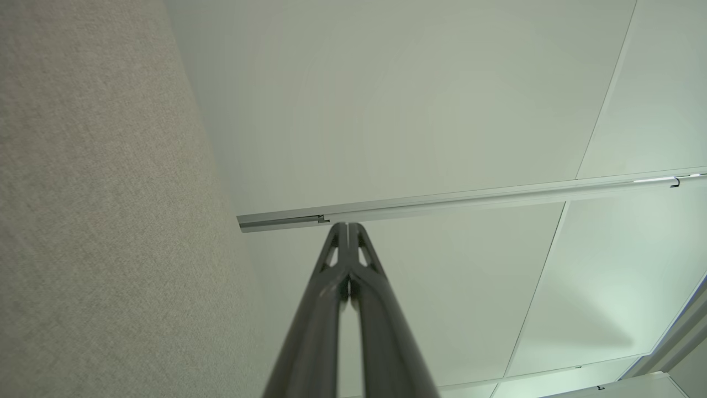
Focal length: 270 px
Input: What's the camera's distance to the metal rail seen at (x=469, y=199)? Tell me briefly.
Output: The camera is separated from the metal rail seen at (x=469, y=199) by 66 cm.
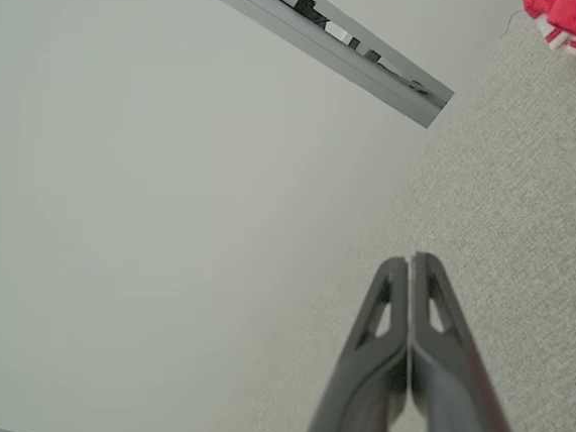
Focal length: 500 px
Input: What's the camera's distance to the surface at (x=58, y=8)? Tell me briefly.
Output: The camera is separated from the surface at (x=58, y=8) by 57 cm.
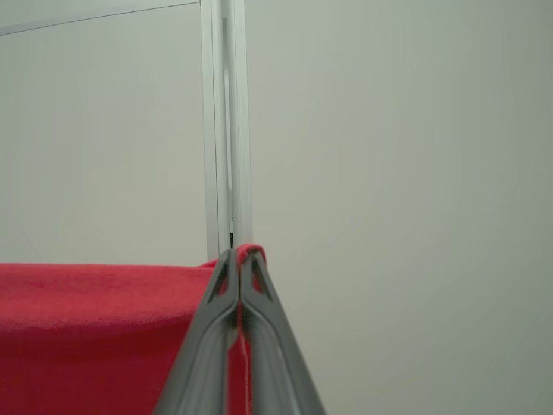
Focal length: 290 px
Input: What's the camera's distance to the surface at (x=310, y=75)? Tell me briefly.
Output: The camera is separated from the surface at (x=310, y=75) by 40 cm.
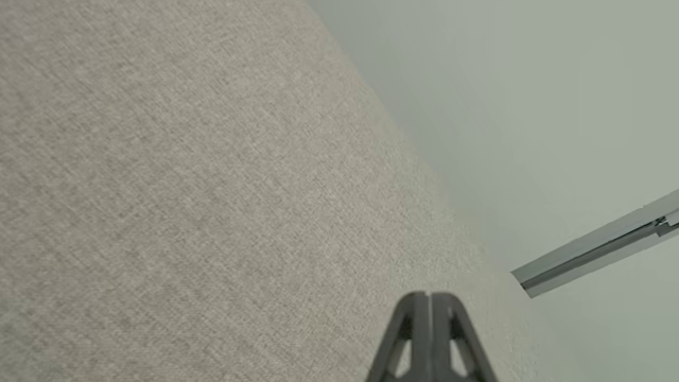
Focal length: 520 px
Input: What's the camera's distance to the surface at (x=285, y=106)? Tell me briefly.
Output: The camera is separated from the surface at (x=285, y=106) by 28 cm.
